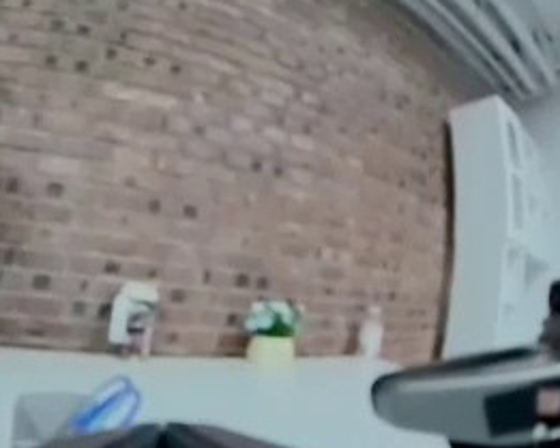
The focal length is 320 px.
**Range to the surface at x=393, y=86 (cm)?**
That's 151.2 cm.

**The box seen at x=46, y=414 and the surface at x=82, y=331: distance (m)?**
I'd say 0.477 m.

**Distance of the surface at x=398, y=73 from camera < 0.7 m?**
No

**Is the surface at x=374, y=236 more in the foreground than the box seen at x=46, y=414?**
No

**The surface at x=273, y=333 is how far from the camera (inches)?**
It's about 34.0 in away.

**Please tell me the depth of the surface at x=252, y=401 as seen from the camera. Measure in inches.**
Maybe 22.7 in.

